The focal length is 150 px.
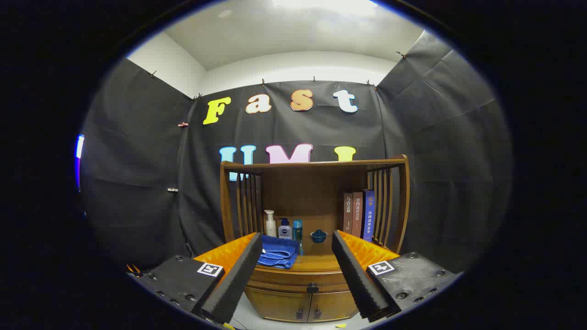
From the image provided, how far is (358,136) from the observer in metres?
1.031

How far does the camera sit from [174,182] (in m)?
1.081

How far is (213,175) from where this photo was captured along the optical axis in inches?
43.96

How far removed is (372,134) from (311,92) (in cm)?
63.5

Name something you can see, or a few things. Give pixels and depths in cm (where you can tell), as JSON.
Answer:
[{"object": "dark knob", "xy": [312, 288]}, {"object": "top shelf", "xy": [316, 164]}, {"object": "countertop", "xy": [321, 263], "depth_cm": 40.5}, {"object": "folded blue towel", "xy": [277, 252], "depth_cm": 44.0}, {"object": "white pump bottle", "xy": [270, 223], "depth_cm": 62.5}, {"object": "wooden cabinet", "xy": [316, 193], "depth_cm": 74.5}]

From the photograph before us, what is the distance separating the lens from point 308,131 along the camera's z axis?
106.6cm

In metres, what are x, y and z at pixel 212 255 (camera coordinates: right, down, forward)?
(-0.059, 0.068, 0.077)

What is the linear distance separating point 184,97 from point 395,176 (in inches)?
83.39

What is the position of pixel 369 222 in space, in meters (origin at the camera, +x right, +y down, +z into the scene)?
(0.300, 0.239, 0.529)

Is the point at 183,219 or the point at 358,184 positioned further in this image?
the point at 183,219

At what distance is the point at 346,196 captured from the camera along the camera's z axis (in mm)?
559

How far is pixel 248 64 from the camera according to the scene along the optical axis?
1.216m

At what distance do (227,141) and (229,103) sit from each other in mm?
449

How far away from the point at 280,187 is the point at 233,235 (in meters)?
0.391

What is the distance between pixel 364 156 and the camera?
1016 millimetres

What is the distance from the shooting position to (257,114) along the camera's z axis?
111.9 centimetres

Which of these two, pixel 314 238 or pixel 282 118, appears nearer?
pixel 314 238

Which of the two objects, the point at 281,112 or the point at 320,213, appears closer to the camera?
the point at 320,213
